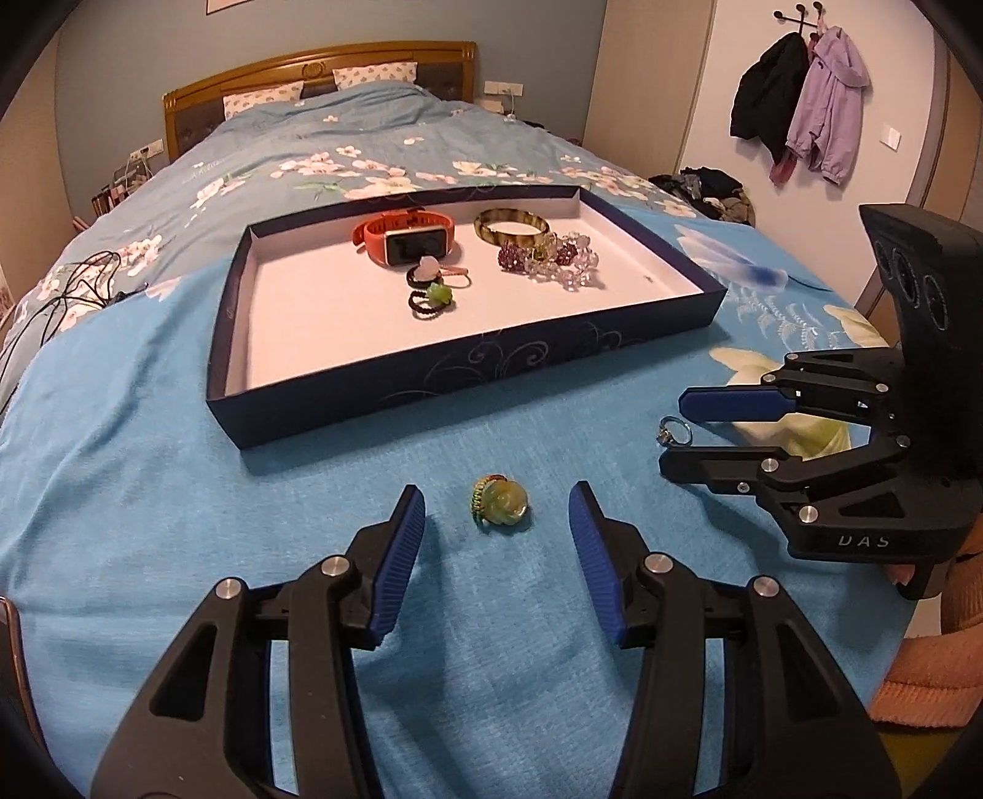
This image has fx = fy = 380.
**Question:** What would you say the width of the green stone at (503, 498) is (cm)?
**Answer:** approximately 1.7 cm

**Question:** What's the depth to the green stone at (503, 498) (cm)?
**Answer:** approximately 13.0 cm

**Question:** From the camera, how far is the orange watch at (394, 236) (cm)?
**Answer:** approximately 22.2 cm

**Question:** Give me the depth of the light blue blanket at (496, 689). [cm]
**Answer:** approximately 9.2 cm

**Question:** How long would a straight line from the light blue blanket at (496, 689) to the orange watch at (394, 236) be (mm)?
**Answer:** approximately 242 mm

